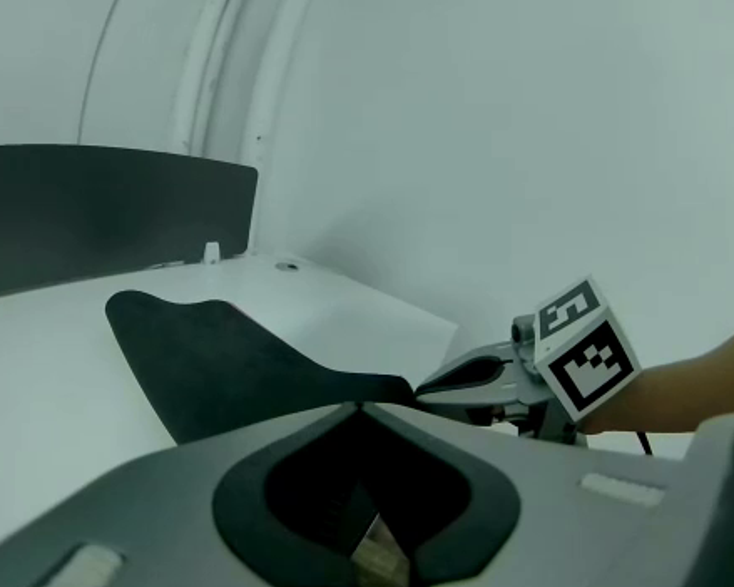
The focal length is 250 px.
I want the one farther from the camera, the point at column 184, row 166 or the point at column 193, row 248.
The point at column 193, row 248
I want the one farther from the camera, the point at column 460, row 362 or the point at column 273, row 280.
The point at column 273, row 280
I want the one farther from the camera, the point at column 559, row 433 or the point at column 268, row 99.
The point at column 268, row 99
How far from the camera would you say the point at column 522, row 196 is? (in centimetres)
53.1 cm
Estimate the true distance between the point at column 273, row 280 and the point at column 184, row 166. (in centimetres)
32.6 cm
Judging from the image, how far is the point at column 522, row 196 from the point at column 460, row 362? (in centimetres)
49.2 cm
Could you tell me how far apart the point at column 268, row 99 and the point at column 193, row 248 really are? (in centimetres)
44.3 cm
